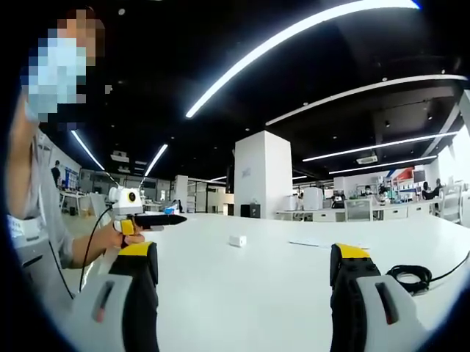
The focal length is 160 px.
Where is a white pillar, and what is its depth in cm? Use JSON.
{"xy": [263, 159], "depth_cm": 341.4}
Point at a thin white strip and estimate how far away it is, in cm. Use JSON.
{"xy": [316, 104], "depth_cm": 247.8}
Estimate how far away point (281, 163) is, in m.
3.70
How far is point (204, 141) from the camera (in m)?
4.28
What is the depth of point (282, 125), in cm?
343.3
